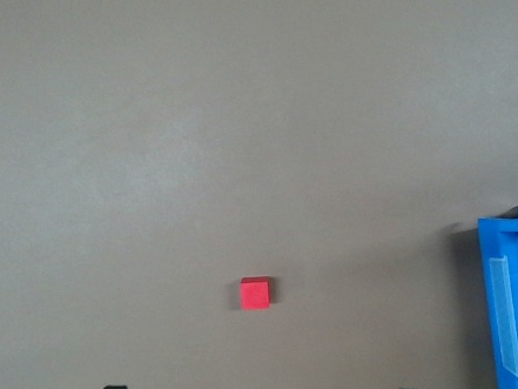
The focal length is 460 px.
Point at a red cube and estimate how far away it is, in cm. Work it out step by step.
Location: (256, 293)
Opposite edges: (255, 277), (255, 308)
Apparent size = 308 - 277 = 31 px
True size ≈ 3.8 cm
Distance = focal length × true size / apparent size = 460 × 3.8 / 31 = 56.4 cm
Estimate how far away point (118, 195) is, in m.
0.586
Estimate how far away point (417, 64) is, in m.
0.571
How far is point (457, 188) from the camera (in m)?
0.590
